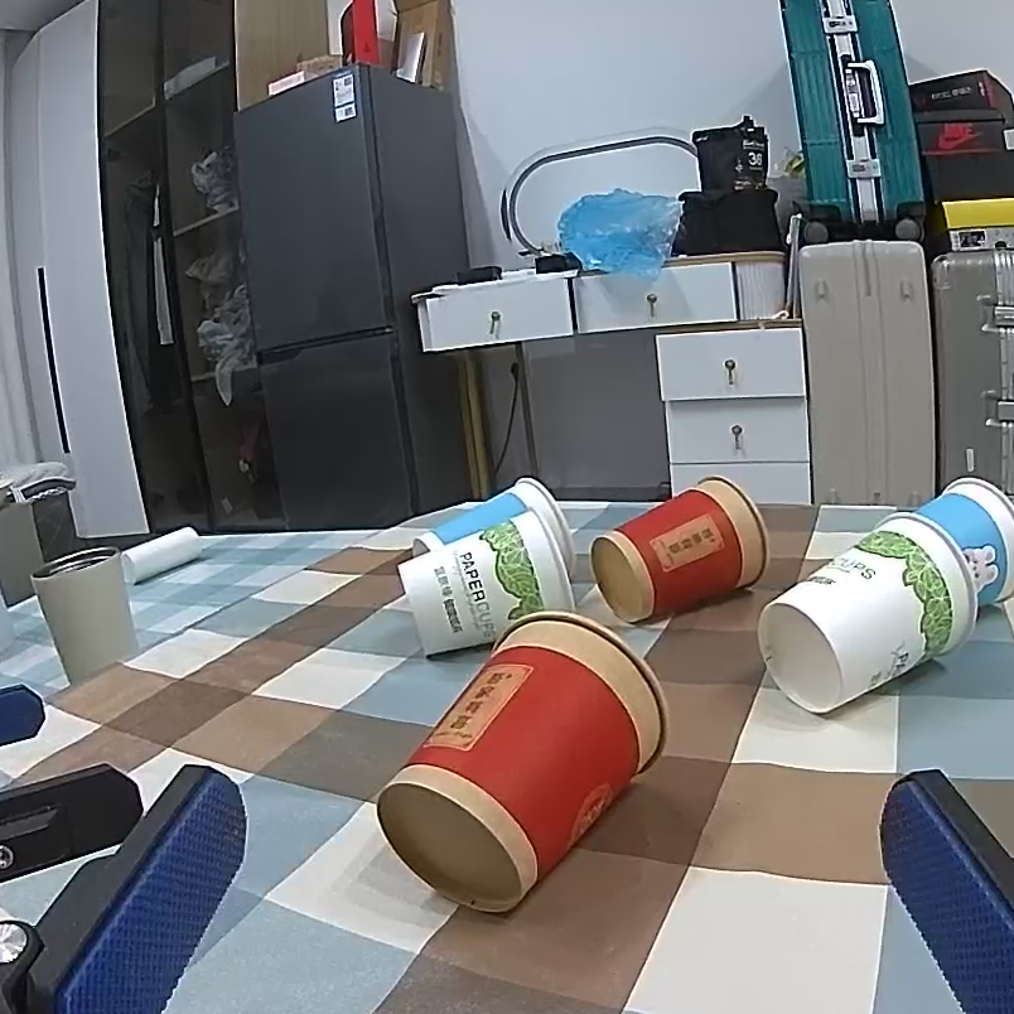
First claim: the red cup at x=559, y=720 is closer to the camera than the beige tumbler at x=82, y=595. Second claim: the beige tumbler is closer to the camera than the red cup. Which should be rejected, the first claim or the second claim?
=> the second claim
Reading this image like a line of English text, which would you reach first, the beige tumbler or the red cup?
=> the beige tumbler
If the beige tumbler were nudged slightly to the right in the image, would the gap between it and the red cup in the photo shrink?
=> yes
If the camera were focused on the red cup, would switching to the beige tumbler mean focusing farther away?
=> yes
